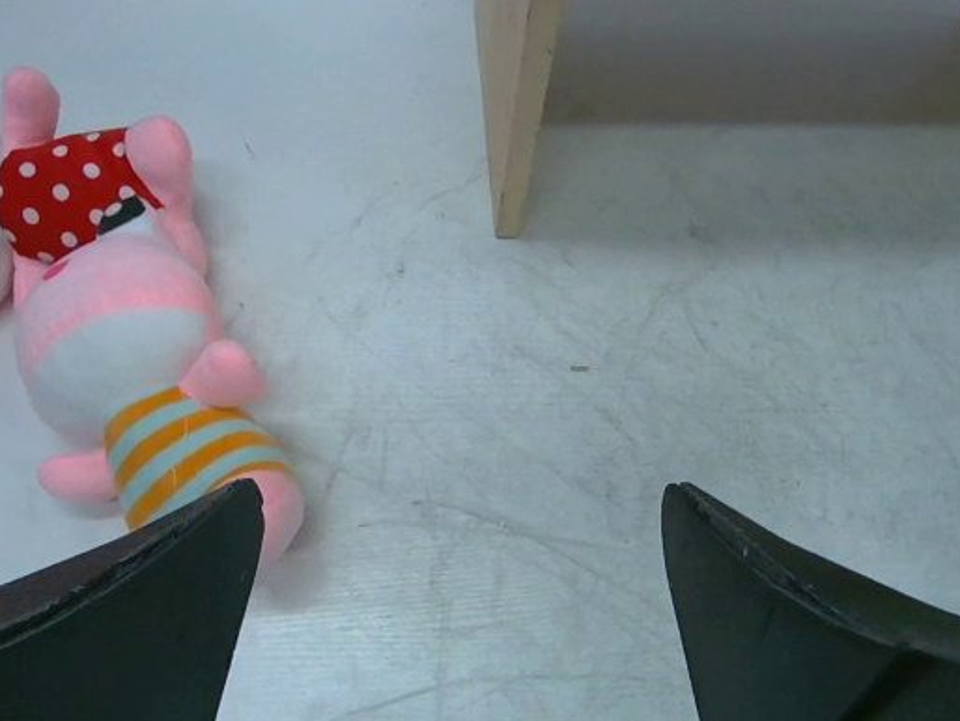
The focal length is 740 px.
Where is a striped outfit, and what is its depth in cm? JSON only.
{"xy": [176, 449], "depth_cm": 31.5}
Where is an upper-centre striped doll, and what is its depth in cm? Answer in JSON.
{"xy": [129, 367], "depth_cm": 31.8}
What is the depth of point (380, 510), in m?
0.389
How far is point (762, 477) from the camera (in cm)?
41.2
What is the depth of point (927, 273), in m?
0.474
